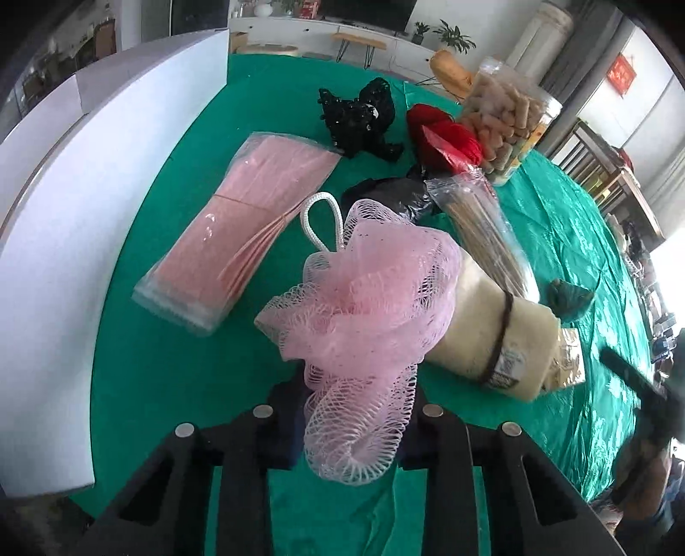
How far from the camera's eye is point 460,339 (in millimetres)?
143

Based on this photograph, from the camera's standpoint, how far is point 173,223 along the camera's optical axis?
0.510ft

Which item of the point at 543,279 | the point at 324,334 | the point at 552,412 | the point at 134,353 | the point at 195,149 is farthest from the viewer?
the point at 543,279

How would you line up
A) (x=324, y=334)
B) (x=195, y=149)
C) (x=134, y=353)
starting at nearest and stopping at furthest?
(x=324, y=334) < (x=134, y=353) < (x=195, y=149)

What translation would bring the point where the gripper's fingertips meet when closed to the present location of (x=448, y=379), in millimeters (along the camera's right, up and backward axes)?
(67, -20, -26)

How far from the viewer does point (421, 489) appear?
12.2 cm

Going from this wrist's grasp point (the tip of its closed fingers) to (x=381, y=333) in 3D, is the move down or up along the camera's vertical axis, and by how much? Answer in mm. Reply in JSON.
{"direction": "up", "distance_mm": 22}

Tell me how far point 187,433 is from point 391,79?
0.590 meters

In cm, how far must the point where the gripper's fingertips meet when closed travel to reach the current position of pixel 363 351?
4.8

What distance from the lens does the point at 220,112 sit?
226 millimetres

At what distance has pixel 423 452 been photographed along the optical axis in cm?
6.6

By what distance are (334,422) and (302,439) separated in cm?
1.2

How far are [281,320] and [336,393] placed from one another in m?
0.035

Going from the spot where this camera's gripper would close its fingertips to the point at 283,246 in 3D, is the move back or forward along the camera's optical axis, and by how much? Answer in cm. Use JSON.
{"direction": "forward", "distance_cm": 4.0}

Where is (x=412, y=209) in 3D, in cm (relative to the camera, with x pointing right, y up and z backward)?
(4.7, 6.0, -17.6)

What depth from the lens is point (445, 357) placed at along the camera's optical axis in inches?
5.71

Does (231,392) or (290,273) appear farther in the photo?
(290,273)

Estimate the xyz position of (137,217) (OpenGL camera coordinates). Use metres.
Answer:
(-0.160, 0.059, -0.149)

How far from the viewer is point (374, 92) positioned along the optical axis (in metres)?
0.224

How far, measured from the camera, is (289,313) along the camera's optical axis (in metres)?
0.097

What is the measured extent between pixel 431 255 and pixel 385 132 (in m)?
0.248

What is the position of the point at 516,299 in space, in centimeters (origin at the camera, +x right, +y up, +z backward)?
(10.8, -0.3, -14.2)

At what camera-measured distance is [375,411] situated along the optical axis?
79mm

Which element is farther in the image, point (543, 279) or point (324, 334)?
point (543, 279)

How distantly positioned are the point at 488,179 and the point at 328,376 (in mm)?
313

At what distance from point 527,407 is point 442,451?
16.3 cm

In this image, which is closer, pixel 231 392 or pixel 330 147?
pixel 231 392
